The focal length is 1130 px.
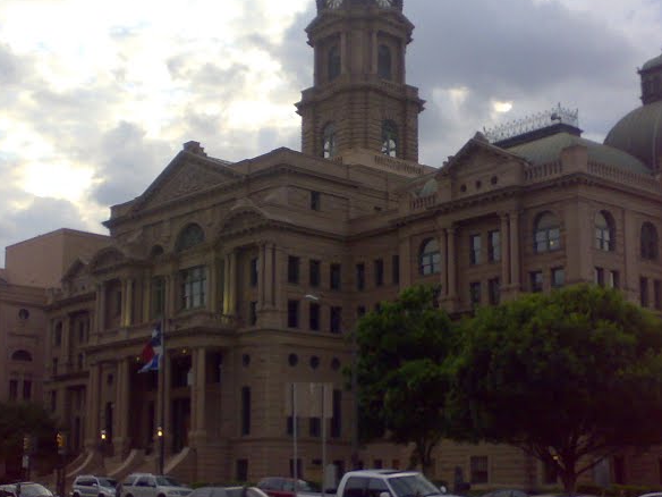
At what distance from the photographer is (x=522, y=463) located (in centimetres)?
6623

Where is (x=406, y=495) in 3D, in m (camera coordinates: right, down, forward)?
(2.04, 6.66, 30.39)

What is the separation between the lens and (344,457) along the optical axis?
75.4 m

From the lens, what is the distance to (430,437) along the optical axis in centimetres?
5583

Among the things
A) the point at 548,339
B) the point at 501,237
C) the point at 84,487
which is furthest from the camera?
the point at 501,237

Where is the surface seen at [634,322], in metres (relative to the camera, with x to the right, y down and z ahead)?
(13.36, 3.29, 50.26)

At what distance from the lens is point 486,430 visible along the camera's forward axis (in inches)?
1942

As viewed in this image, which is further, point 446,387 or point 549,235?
point 549,235

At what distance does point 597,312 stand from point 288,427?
33.0 m

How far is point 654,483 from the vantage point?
66846 millimetres

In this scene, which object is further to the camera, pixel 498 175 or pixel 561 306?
pixel 498 175

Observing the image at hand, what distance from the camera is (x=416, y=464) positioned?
64.9m

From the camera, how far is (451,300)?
7400cm

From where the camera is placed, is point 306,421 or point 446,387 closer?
point 446,387

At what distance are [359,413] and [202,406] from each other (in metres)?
21.2

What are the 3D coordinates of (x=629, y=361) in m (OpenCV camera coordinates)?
(12.53, 4.75, 47.76)

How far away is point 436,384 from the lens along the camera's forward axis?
177ft

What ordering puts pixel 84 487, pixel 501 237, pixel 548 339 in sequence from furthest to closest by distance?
pixel 501 237, pixel 84 487, pixel 548 339

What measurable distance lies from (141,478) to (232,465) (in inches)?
822

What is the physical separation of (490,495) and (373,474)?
12.0m

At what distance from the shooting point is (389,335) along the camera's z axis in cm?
5644

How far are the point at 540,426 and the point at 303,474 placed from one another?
30450 mm

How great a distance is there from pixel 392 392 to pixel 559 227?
20679 mm
